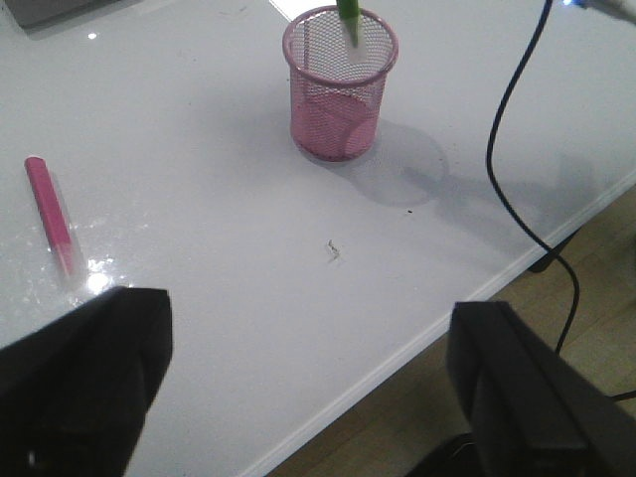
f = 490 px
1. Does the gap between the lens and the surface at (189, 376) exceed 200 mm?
Yes.
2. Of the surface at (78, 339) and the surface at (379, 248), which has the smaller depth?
The surface at (78, 339).
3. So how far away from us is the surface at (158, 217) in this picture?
408 mm.
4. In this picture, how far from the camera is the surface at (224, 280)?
382 mm.
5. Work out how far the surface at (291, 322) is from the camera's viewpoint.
367 mm.
